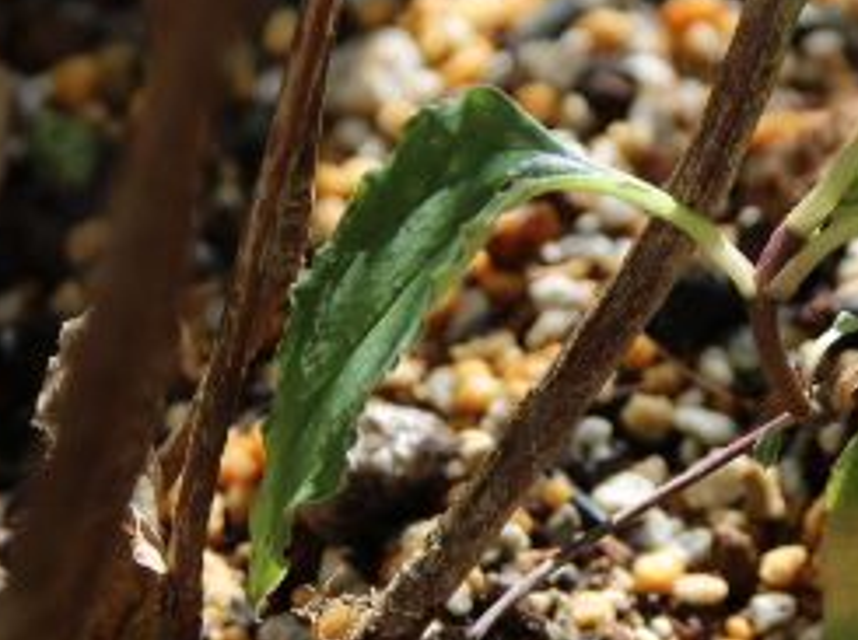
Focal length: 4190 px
Operator: Let me know the depth of the green leaf at (411, 281).
Robot: approximately 436 millimetres
